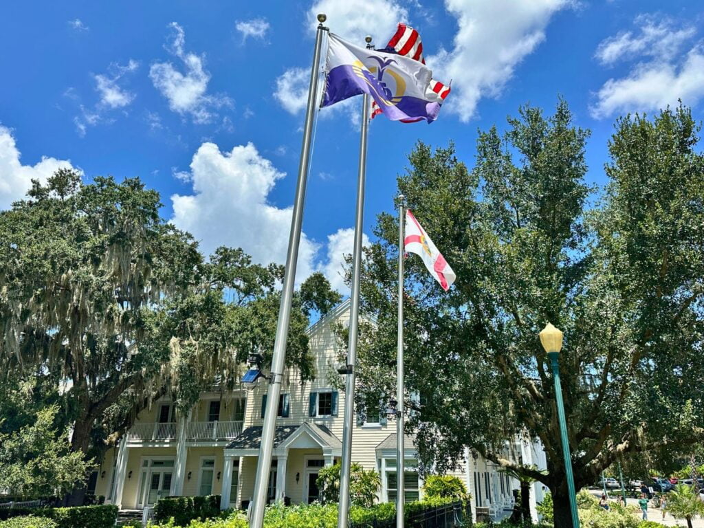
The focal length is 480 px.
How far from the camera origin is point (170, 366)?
17953 mm

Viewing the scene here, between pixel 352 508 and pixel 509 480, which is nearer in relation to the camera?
pixel 352 508

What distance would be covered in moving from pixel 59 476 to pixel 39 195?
9.88 metres

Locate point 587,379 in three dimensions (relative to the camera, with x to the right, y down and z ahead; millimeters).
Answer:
(6057, 2980, 12305)

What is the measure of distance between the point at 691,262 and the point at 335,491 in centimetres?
1205

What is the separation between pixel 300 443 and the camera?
20.2m

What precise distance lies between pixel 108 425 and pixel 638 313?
912 inches

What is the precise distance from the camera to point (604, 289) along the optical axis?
10.8 metres

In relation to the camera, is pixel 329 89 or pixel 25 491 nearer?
pixel 329 89

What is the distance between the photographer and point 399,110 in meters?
7.03

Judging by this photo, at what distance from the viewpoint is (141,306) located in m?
18.4

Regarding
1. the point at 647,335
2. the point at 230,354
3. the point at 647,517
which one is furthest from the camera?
the point at 647,517

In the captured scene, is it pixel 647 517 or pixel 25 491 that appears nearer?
pixel 25 491

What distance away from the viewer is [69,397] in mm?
17594

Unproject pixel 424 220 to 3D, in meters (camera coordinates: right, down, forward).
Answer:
(1.99, -1.20, 13.11)

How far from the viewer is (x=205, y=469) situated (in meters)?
24.1

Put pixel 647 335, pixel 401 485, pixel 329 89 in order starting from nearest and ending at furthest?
pixel 329 89 < pixel 401 485 < pixel 647 335

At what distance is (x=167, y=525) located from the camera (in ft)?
24.0

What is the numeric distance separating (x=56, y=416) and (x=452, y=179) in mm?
15855

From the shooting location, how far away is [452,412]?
11.9 meters

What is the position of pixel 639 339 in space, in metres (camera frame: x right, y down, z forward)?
(6.08, 1.59, 10.11)

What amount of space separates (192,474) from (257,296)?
972 cm

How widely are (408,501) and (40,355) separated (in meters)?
14.7
